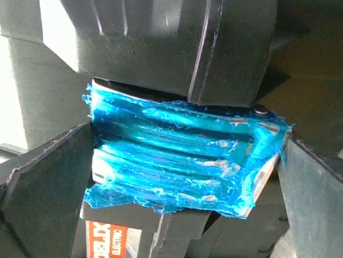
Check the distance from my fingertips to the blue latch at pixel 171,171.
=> 18 mm
